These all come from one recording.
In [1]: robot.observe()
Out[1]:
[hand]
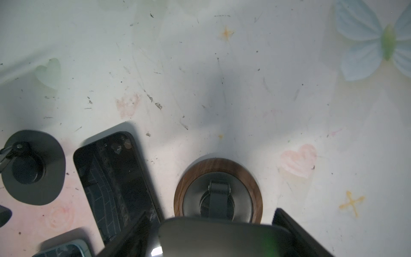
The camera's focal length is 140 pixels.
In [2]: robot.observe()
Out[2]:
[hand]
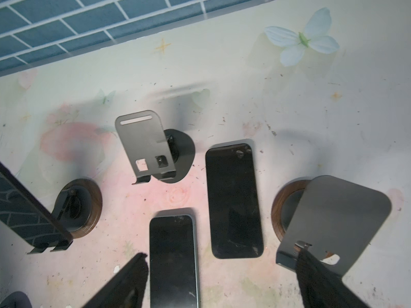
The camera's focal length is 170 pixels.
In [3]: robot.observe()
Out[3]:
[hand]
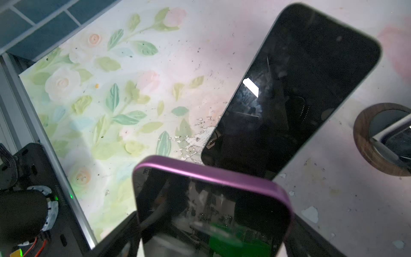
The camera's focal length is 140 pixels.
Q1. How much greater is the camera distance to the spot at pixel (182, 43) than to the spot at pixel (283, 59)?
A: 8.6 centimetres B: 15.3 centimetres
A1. B: 15.3 centimetres

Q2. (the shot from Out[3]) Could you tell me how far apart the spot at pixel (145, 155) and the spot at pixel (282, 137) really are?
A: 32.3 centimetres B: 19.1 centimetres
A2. B: 19.1 centimetres

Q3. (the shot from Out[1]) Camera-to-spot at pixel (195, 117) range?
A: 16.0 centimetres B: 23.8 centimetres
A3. A: 16.0 centimetres

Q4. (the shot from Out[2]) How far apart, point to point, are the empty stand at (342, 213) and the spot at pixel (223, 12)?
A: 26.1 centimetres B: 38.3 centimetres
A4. B: 38.3 centimetres

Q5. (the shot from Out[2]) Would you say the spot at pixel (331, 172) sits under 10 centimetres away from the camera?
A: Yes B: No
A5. B: No

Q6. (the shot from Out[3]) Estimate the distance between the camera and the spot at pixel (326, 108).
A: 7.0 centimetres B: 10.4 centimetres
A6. B: 10.4 centimetres

